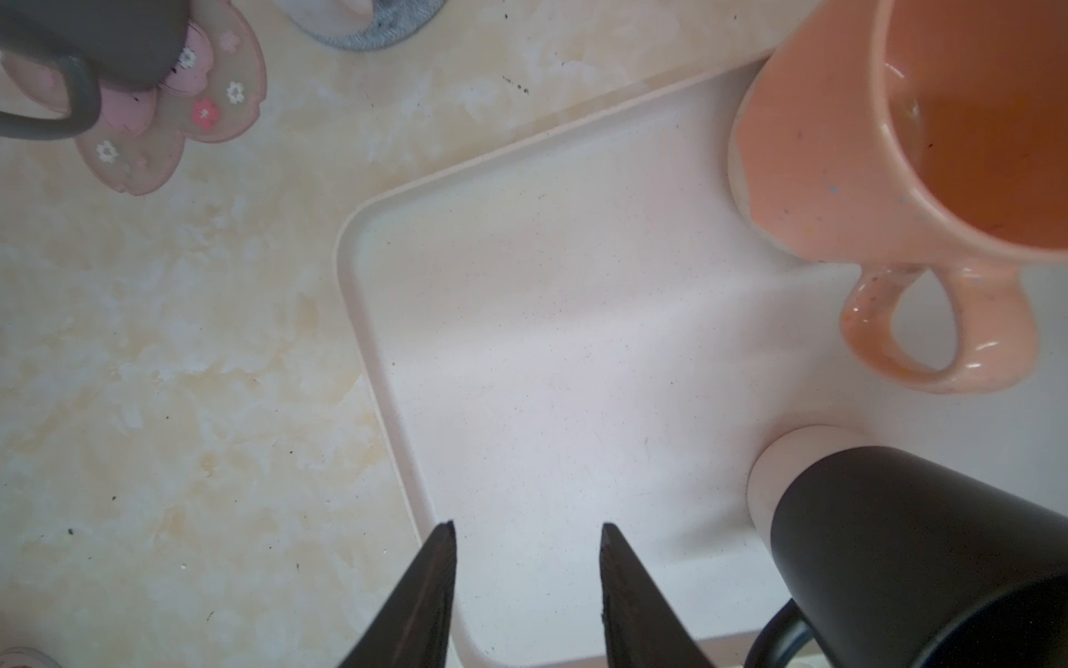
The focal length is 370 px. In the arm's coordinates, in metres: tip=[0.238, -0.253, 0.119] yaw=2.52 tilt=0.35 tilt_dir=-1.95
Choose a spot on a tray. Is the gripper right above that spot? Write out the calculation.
Tray: pixel (595, 339)
Where the gripper would land: (545, 402)
Offset right in the picture ~ 0.025 m
Offset up in the picture ~ 0.032 m
Picture right, in the arm's axes = (cos(yaw), sin(yaw)) = (cos(2.52), sin(2.52)) = (-0.813, 0.582)
Picture up, in the arm's axes = (-sin(yaw), cos(yaw)) = (-0.582, -0.813)
Move = offset right * picture right + offset up * picture up = 0.025 * (-0.813, 0.582) + 0.032 * (-0.582, -0.813) = (-0.039, -0.011) m
New position = tip + move = (0.238, -0.253) + (-0.039, -0.011) = (0.199, -0.264) m
Distance to move = sqrt((-0.039)**2 + (-0.011)**2) = 0.041 m
Lined up (within 0.02 m)? 0.041 >= 0.02, so no
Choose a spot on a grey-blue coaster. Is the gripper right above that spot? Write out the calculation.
Grey-blue coaster: pixel (391, 29)
Where the gripper would land: (545, 402)
Offset right in the picture ~ -0.075 m
Offset up in the picture ~ 0.173 m
Picture right, in the arm's axes = (cos(yaw), sin(yaw)) = (cos(2.52), sin(2.52)) = (-0.813, 0.582)
Picture up, in the arm's axes = (-sin(yaw), cos(yaw)) = (-0.582, -0.813)
Move = offset right * picture right + offset up * picture up = -0.075 * (-0.813, 0.582) + 0.173 * (-0.582, -0.813) = (-0.040, -0.184) m
New position = tip + move = (0.238, -0.253) + (-0.040, -0.184) = (0.198, -0.437) m
Distance to move = sqrt((-0.040)**2 + (-0.184)**2) = 0.188 m
Lined up (within 0.02 m)? 0.188 >= 0.02, so no
